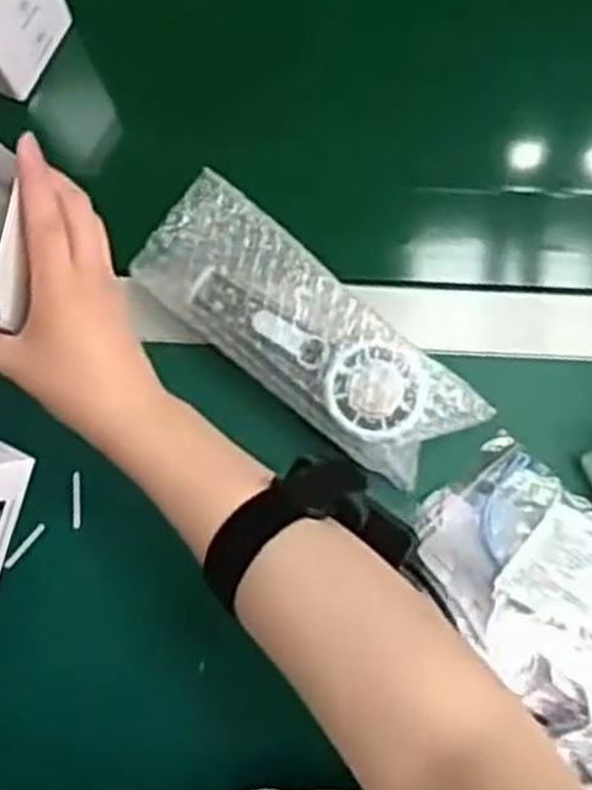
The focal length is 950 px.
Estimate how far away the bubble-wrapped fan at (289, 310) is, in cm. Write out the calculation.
Edges: (184, 192), (471, 428)
Real size ≈ 21.8 cm
Size in pixels = √((471 − 184)² + (428 − 192)²) = 372 px
Depth = focal length × real size / size in pixels = 950 × 21.8 / 372 = 55.7 cm
